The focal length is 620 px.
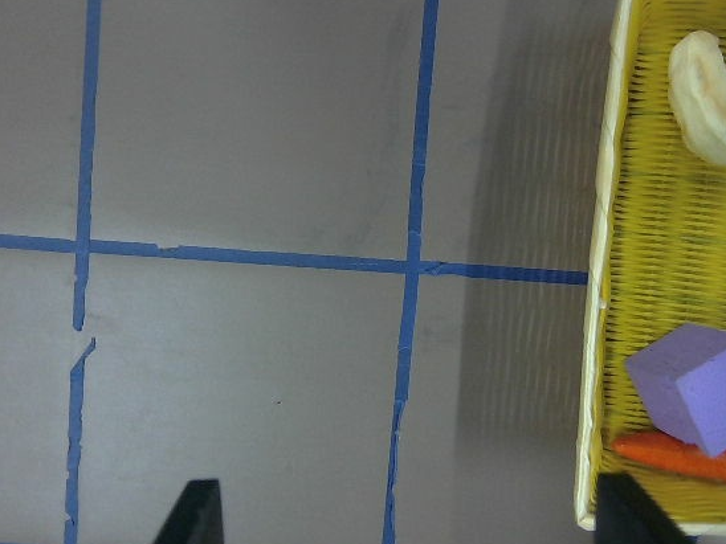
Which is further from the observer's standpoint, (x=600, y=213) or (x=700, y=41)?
(x=700, y=41)

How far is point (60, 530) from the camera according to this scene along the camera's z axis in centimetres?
46.9

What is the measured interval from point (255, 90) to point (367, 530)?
34.1 cm

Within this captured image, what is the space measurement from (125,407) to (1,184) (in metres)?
0.187

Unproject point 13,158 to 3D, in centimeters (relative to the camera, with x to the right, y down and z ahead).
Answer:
(-25.4, -8.3, 44.5)

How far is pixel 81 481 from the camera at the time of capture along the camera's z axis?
18.35 inches

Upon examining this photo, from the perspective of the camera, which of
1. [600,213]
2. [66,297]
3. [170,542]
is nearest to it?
[170,542]

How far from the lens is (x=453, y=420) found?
467 mm

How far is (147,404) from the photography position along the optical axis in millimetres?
462

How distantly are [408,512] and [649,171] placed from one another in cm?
31.2

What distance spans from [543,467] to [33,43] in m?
0.490

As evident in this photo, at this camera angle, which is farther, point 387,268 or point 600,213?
point 387,268

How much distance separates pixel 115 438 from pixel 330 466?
16.4 centimetres

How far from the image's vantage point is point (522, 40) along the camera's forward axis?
0.445m

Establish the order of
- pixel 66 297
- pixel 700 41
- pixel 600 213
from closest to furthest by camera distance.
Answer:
pixel 600 213 < pixel 700 41 < pixel 66 297

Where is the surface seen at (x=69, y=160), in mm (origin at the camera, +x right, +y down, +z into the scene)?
(-214, -81, 445)

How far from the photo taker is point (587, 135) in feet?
1.483

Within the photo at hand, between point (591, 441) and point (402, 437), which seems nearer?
point (591, 441)

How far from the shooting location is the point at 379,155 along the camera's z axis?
44.9cm

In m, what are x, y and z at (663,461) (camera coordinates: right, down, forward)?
(0.216, 0.136, 0.444)

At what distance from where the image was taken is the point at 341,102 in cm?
44.6

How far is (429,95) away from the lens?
44.6 cm

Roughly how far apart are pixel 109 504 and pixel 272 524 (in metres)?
0.125
